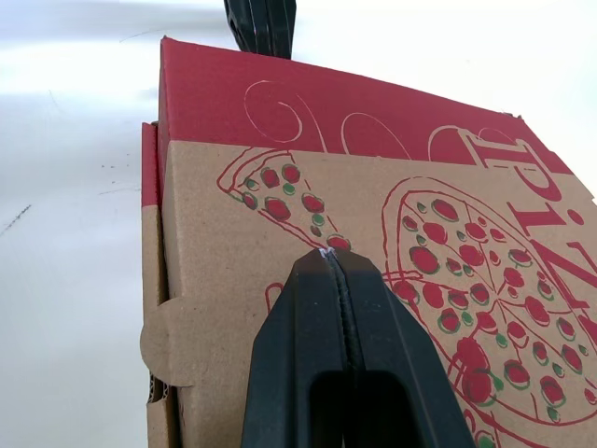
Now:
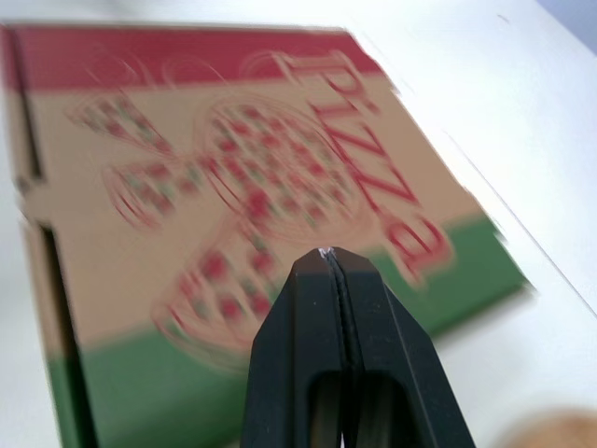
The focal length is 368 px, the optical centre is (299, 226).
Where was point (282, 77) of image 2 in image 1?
[470, 161]
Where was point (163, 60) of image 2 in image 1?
[338, 118]
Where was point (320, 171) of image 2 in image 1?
[542, 312]
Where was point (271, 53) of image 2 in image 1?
[456, 129]
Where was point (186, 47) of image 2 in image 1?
[362, 104]
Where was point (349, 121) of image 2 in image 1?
[557, 236]
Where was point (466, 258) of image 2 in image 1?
out of view
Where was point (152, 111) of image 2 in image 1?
[329, 191]
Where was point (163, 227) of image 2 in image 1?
hidden
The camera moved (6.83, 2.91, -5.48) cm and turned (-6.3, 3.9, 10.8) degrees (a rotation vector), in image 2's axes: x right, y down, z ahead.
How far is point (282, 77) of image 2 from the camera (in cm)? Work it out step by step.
In image 1: (470, 161)
Lens distortion: small
Corrected for the turn = (470, 161) rotated by (6.3, -3.9, -10.8) degrees = (426, 92)
Parallax in x = 426 - 282 = 144 px
Pixels from centre = 426 - 299 = 127 px
Depth = (focal length * move right - pixels from centre * move ahead) / parallax = (368 * 6.83 - 127 * (-5.48)) / 144 = (2513.44 - (-695.96)) / 144 = 3209.4 / 144 = 22.3 cm
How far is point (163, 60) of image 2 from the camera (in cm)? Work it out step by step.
In image 1: (338, 118)
Lens distortion: small
Corrected for the turn = (338, 118) rotated by (6.3, -3.9, -10.8) degrees = (288, 70)
Parallax in x = 288 - 163 = 125 px
Pixels from centre = 288 - 299 = -11 px
Depth = (focal length * move right - pixels from centre * move ahead) / parallax = (368 * 6.83 - (-11) * (-5.48)) / 125 = (2513.44 - 60.28) / 125 = 2453.16 / 125 = 19.6 cm
